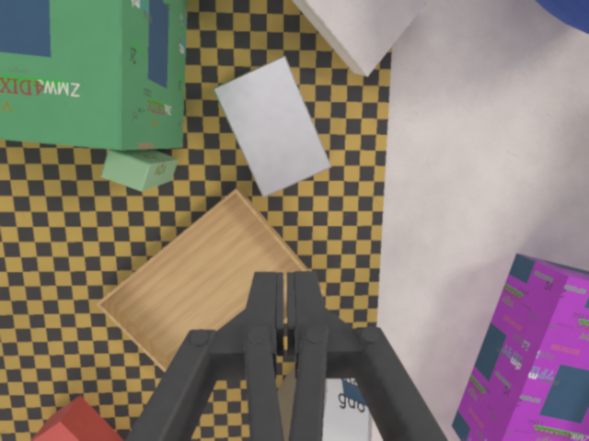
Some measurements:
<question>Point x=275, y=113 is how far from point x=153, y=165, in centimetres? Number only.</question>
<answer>7.0</answer>
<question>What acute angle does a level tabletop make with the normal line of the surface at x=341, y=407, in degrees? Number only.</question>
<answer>29</answer>
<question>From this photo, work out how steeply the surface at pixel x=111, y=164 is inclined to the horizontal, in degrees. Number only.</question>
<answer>0</answer>
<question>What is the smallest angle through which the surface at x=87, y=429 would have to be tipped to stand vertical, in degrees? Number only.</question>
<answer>0</answer>
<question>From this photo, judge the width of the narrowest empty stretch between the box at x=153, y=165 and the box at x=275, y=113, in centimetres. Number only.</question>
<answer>3.7</answer>
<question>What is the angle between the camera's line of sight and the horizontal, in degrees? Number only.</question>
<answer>78</answer>
